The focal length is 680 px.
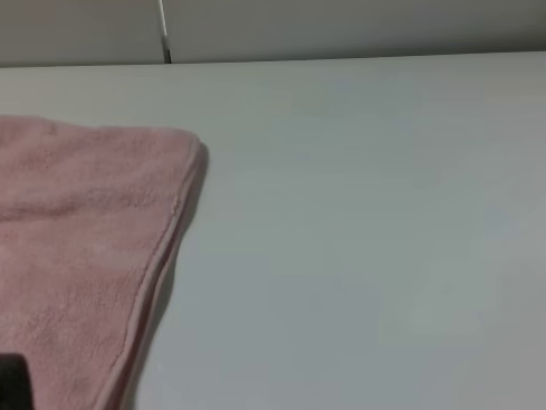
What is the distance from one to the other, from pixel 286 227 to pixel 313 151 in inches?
3.79

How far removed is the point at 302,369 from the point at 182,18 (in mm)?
431

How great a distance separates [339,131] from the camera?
0.604m

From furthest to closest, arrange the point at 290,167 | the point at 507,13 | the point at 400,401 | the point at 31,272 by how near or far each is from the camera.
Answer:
the point at 507,13
the point at 290,167
the point at 31,272
the point at 400,401

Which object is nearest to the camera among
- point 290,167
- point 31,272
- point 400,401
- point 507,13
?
point 400,401

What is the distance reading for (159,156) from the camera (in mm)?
569

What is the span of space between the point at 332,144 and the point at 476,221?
0.142m

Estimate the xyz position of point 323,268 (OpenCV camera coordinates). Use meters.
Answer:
(0.036, 0.045, 0.483)

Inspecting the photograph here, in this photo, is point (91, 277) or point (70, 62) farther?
point (70, 62)

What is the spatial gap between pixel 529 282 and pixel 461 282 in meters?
0.047

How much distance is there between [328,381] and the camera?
1.358 feet

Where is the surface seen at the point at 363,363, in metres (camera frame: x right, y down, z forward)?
(0.056, 0.099, 0.423)

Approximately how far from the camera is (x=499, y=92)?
0.646 metres

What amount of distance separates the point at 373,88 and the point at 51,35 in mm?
343

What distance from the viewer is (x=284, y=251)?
495 millimetres

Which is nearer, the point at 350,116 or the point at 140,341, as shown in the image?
the point at 140,341

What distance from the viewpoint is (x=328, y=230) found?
0.511 m

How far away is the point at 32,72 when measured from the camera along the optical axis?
716mm

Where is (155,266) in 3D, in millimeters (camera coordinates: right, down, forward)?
(-82, 43, 472)

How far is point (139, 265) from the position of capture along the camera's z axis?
0.471 meters

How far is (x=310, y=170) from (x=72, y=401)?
26.8 cm

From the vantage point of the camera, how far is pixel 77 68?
716mm

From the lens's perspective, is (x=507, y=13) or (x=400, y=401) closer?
(x=400, y=401)
